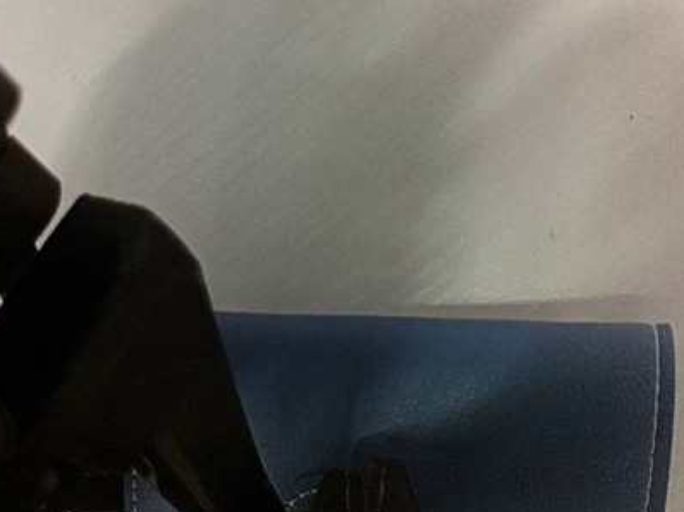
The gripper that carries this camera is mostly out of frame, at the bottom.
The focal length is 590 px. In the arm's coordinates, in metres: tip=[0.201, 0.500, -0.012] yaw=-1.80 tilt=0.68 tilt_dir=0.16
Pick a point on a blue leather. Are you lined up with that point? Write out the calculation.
Blue leather: at (535, 435)
Spot straight below the gripper: (348, 494)
Gap right in the image ≈ 0.031 m
Gap up in the image ≈ 0.012 m
Image right, in the arm's axes = (cos(yaw), sin(yaw)) = (cos(-1.80), sin(-1.80)) = (-0.227, -0.974)
Image up, in the arm's axes = (-sin(yaw), cos(yaw)) = (0.974, -0.227)
Move = gap right × image right + gap up × image up = 0.031 × (-0.227, -0.974) + 0.012 × (0.974, -0.227) = (0.005, -0.033) m
Goal = tip + move = (0.201, 0.500) + (0.005, -0.033) = (0.206, 0.467) m
Length of the move = √(0.005² + (-0.033)²) = 0.033 m
Lined up (within 0.02 m)? 0.033 ≥ 0.02, so no
